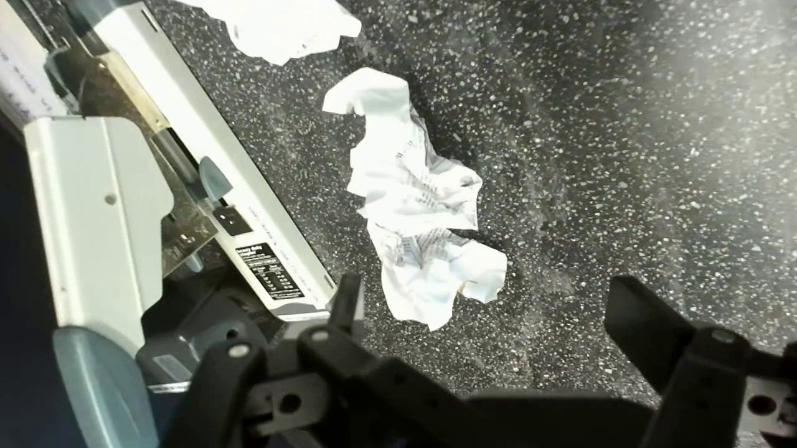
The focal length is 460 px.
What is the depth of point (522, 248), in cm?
32.0
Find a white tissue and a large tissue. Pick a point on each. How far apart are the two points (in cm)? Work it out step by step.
White tissue: at (281, 30), depth ≈ 23.3 cm
Large tissue: at (416, 185), depth ≈ 25.0 cm
Difference across the image ≈ 10.5 cm
Depth difference = 25.0 - 23.3 = 1.7 cm
Total distance = √(difference across the image² + depth difference²) = √(10.5² + 1.7²) = 10.6 cm
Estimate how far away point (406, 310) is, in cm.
29.8
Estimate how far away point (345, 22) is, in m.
0.23
